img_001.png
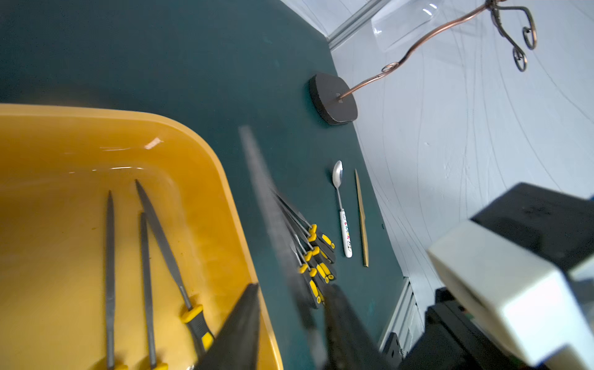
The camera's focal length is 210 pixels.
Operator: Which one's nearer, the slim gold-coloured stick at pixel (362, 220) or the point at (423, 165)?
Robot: the slim gold-coloured stick at pixel (362, 220)
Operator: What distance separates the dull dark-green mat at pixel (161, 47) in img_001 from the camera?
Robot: 232 millimeters
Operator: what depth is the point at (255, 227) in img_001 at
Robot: 259 millimeters
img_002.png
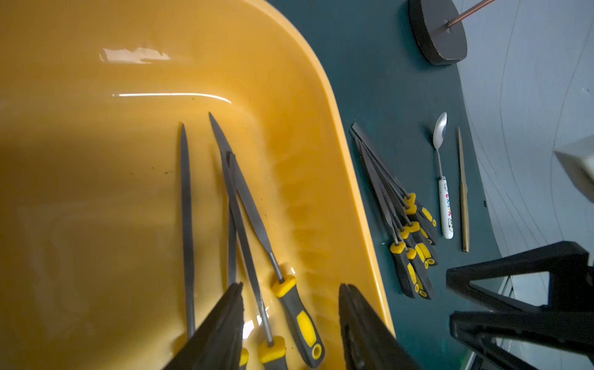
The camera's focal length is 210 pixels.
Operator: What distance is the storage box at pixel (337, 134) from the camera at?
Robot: 103 millimeters
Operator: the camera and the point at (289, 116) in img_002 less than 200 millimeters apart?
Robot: yep
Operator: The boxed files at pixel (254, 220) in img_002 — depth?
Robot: 138 millimeters
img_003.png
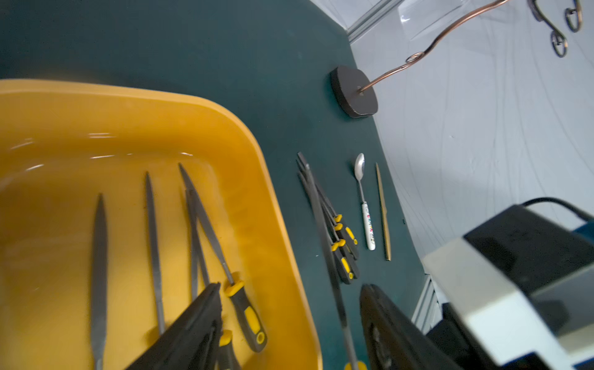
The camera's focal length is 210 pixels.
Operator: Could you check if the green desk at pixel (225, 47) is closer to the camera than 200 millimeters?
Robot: nope
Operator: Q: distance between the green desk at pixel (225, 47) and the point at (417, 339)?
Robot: 319 millimeters
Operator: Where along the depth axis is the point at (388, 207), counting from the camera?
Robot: 506 millimeters
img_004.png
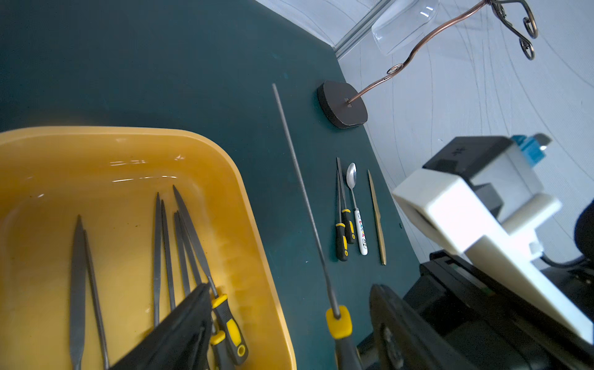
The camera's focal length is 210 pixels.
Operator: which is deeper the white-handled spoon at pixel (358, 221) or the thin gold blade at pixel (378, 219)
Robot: the thin gold blade
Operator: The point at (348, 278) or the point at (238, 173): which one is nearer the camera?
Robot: the point at (238, 173)
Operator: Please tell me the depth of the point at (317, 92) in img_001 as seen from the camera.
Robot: 446 millimeters
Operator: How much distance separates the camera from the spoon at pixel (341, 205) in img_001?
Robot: 419 millimeters
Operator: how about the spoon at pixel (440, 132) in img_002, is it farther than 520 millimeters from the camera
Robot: nope
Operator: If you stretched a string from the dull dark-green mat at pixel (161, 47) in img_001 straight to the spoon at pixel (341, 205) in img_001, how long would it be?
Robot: 359 millimeters
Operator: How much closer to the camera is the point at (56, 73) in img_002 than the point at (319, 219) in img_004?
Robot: 264 millimeters
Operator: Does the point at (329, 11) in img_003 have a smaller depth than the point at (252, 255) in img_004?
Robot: nope
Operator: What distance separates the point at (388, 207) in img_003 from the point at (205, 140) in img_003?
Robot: 454 millimeters
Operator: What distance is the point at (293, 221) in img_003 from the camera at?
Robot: 273 millimeters
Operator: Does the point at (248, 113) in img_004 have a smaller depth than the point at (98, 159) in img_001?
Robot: nope
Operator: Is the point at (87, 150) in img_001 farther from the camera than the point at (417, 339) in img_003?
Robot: yep
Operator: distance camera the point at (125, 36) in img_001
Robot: 207 millimeters
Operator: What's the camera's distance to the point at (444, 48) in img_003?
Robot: 508 millimeters
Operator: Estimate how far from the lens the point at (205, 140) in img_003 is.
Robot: 183 millimeters
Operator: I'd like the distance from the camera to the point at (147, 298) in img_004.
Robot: 172 millimeters
